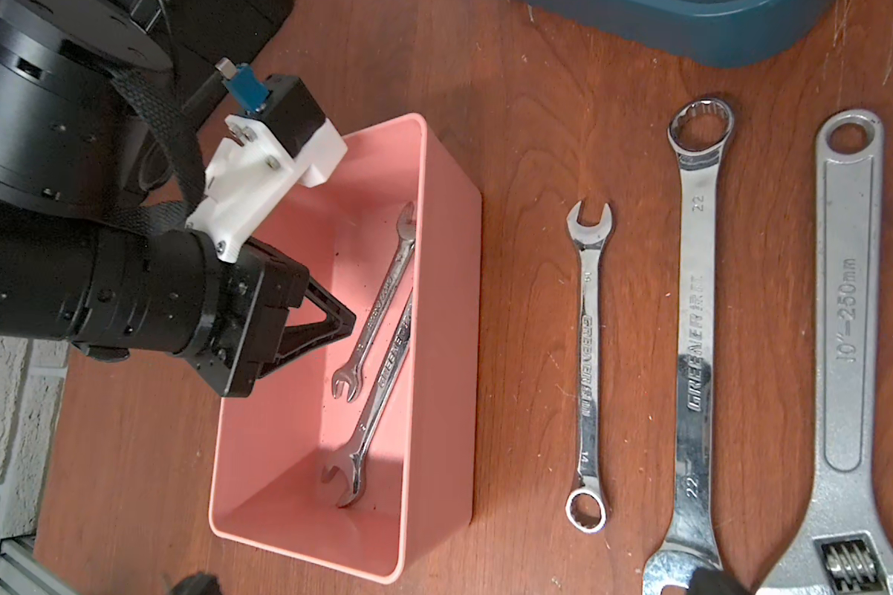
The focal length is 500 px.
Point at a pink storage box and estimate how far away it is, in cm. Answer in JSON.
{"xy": [335, 223], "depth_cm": 40.8}
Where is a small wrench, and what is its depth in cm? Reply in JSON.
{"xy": [588, 236], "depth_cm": 30.0}
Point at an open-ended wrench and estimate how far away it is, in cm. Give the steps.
Pixel: (686, 552)
Opposite edges: (681, 587), (709, 98)
Size in the image = √((709 - 681)² + (587 - 98)²) = 490 px
Actual size ≈ 24.2 cm
Depth = focal length · actual size / size in the image = 500 · 24.2 / 490 = 24.7 cm
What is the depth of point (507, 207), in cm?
33.8
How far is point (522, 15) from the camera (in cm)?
35.4
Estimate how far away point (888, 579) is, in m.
0.205
